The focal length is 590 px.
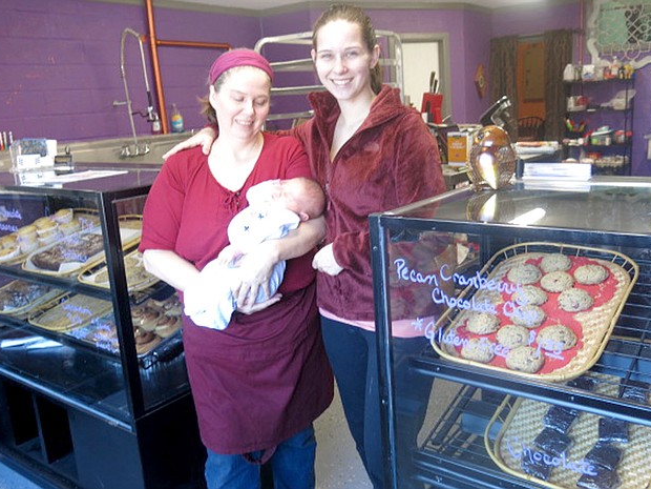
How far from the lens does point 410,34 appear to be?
7.61 m

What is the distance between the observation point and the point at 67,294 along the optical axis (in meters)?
2.33

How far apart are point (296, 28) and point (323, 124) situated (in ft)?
18.5

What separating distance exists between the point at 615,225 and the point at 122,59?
4986 millimetres

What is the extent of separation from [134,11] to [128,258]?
4416 millimetres

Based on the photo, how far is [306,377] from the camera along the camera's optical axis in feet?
5.87

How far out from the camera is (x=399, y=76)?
4.36 meters

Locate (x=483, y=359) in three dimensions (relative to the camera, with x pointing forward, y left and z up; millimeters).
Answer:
(1265, -339, -245)

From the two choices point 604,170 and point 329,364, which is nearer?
point 329,364

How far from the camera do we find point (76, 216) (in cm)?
209

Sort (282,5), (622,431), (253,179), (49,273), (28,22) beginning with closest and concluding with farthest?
(622,431) → (253,179) → (49,273) → (28,22) → (282,5)

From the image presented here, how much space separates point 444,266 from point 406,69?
7.07 m

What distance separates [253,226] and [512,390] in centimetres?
76

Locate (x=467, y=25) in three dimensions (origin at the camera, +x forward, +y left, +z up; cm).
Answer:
(812, -196, 300)

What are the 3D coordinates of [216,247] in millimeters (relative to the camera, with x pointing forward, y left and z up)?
(1621, 299, -9)

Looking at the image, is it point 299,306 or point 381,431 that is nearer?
point 381,431

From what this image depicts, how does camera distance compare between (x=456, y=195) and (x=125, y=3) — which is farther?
(x=125, y=3)

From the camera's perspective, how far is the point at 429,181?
1.47 metres

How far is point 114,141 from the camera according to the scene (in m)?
5.01

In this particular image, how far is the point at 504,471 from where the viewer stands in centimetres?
128

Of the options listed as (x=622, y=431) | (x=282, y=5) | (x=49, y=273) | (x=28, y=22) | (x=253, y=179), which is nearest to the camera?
(x=622, y=431)

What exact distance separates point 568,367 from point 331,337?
0.69 metres

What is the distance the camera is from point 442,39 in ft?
25.9
